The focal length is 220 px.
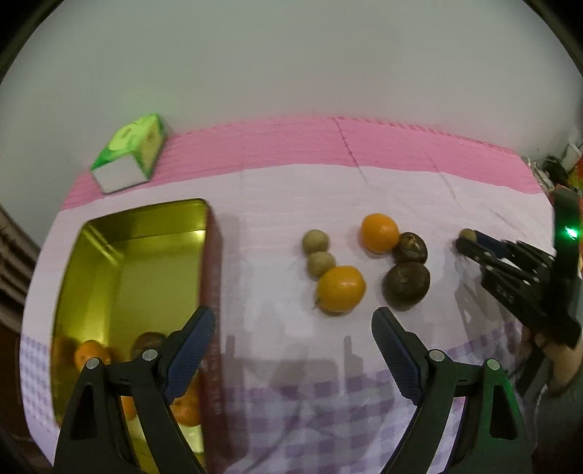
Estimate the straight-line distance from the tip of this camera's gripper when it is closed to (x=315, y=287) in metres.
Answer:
0.065

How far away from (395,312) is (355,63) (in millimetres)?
369

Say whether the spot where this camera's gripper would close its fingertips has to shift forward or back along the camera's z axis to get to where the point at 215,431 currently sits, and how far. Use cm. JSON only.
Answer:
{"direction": "back", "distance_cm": 2.7}

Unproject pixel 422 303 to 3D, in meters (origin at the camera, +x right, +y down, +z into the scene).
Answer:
(0.123, 0.054, 0.181)

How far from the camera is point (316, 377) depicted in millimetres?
151

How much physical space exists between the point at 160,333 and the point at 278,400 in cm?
10.9

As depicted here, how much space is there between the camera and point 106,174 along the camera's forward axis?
0.782ft

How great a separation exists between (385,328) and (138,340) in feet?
0.590

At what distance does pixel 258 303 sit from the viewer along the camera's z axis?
0.604 feet

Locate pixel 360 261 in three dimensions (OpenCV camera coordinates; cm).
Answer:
(6.5, 1.5, 20.6)

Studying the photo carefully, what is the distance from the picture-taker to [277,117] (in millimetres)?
350

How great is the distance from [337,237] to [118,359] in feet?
0.832

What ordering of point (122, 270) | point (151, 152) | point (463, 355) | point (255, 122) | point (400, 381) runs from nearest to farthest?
1. point (400, 381)
2. point (463, 355)
3. point (122, 270)
4. point (151, 152)
5. point (255, 122)

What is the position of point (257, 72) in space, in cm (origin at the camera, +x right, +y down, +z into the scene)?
(-5.5, -27.5, 27.5)

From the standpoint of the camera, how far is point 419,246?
19.0 centimetres

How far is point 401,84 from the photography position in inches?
11.55

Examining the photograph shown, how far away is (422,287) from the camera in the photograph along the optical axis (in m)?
0.161

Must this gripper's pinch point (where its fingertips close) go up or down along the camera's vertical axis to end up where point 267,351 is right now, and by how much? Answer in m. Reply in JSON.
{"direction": "down", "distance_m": 0.048}

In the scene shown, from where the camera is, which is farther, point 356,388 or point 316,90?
point 316,90

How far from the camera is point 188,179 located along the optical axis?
273mm

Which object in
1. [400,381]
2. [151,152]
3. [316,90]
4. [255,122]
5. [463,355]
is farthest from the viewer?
[255,122]

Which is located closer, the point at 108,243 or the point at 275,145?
the point at 108,243

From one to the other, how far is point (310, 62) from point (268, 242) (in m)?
0.296

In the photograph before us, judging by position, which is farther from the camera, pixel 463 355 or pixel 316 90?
pixel 316 90

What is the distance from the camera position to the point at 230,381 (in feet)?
0.485

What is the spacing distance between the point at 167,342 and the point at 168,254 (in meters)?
0.158

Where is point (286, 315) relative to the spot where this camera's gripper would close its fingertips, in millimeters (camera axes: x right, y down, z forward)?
(-4, 22, 48)
